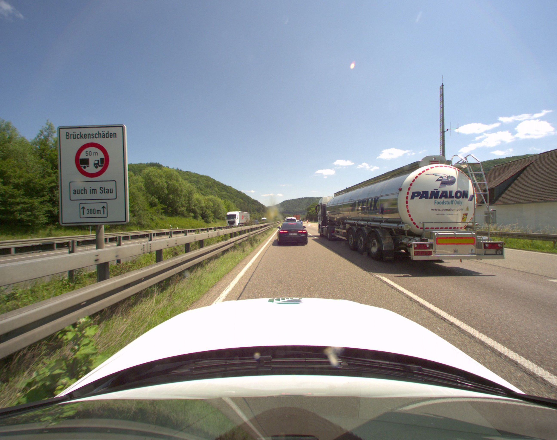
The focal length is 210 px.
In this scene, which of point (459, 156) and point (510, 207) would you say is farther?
point (510, 207)

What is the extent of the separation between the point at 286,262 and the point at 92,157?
19.1ft

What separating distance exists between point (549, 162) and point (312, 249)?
21.0 meters

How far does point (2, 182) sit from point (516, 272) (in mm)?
33377

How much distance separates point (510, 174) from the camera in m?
18.5

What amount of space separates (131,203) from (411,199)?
23.0 ft

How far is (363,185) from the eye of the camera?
1092 centimetres

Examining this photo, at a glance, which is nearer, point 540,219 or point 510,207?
point 540,219

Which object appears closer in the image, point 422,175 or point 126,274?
point 126,274

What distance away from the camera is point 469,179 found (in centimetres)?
564

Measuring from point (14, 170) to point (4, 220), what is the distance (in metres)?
4.68

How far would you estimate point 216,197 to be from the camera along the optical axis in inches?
2876

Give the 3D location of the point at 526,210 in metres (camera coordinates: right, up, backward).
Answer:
(18.81, 0.62, -16.06)

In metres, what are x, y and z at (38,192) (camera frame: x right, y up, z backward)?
(-24.68, 2.63, -21.08)

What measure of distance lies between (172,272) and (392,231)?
294 inches

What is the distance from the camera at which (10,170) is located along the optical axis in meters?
18.5

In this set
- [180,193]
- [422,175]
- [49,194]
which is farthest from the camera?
[180,193]

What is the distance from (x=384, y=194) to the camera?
7.22 meters

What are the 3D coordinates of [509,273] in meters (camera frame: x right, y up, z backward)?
(6.12, -1.46, -5.62)

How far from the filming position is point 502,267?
632 centimetres

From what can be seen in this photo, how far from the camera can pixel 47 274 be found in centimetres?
221

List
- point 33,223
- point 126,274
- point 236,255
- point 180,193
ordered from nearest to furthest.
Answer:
point 126,274, point 236,255, point 33,223, point 180,193

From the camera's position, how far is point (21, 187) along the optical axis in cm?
1939
